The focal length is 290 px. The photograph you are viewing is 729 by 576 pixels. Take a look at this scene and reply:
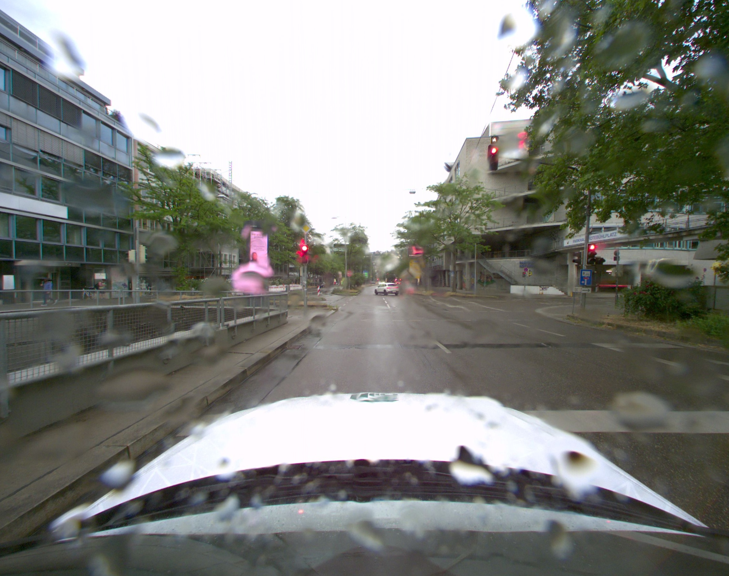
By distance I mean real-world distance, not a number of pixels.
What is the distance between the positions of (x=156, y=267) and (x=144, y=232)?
4110 millimetres

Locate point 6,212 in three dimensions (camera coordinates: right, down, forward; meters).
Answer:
(-22.65, -4.75, 18.77)

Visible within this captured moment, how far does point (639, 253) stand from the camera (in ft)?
106

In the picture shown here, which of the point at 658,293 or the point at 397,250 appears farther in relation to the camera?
the point at 397,250

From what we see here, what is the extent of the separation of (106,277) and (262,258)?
19.8 meters

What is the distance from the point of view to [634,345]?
689 cm

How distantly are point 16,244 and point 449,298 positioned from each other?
3355 centimetres

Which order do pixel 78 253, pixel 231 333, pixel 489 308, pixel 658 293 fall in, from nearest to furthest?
pixel 231 333
pixel 658 293
pixel 489 308
pixel 78 253

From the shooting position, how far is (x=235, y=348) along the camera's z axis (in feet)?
21.0

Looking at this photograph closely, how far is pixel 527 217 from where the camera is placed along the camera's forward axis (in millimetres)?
40324

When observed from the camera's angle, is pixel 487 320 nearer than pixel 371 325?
No

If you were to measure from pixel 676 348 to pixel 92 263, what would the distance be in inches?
1390

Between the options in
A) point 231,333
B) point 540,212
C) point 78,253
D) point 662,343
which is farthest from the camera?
point 78,253

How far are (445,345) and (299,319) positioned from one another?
621cm

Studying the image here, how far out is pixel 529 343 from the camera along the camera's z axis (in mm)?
7222

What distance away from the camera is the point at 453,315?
14279 mm

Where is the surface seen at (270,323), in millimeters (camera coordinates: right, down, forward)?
(-2822, 1058, 8798)

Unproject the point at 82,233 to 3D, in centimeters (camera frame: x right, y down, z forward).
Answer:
(-2287, -434, 2394)

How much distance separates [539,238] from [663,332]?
127 feet

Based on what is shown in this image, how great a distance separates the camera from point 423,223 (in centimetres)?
3087

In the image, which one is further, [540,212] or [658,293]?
[540,212]

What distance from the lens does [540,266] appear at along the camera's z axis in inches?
1455

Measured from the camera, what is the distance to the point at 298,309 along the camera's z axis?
16816 mm
